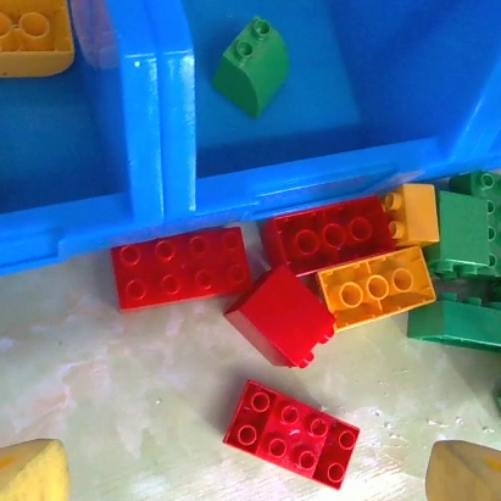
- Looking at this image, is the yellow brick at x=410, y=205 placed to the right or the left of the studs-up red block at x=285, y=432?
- Right
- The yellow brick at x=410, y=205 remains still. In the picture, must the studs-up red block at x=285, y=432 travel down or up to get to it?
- Up
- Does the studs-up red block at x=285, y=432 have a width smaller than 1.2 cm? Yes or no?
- No
